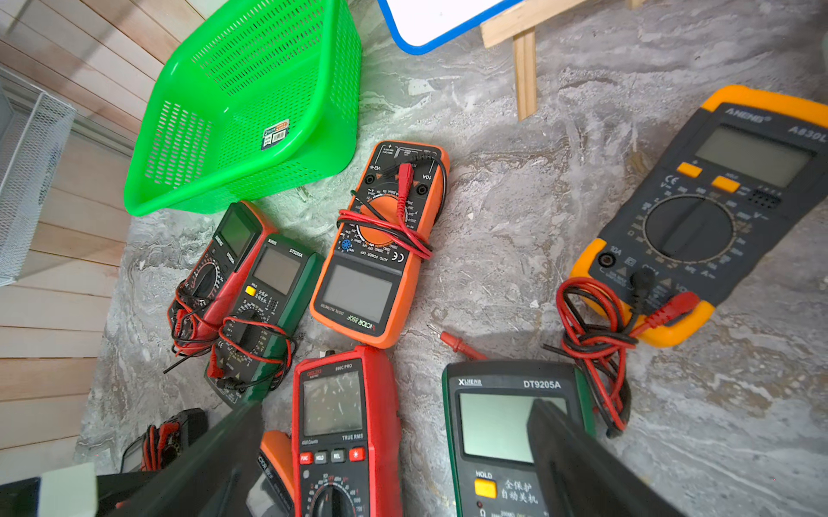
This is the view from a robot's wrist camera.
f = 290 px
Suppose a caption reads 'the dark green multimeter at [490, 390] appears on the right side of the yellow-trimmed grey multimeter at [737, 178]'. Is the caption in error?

Yes

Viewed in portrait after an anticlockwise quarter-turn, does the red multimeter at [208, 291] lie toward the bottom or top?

Bottom

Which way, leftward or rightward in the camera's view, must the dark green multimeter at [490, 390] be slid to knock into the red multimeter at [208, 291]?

Leftward

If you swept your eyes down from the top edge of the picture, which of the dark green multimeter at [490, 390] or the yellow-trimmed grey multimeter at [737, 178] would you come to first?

The yellow-trimmed grey multimeter

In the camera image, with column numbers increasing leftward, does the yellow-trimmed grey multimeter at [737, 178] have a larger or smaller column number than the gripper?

Smaller

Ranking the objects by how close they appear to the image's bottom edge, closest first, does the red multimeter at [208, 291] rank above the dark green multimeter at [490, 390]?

No

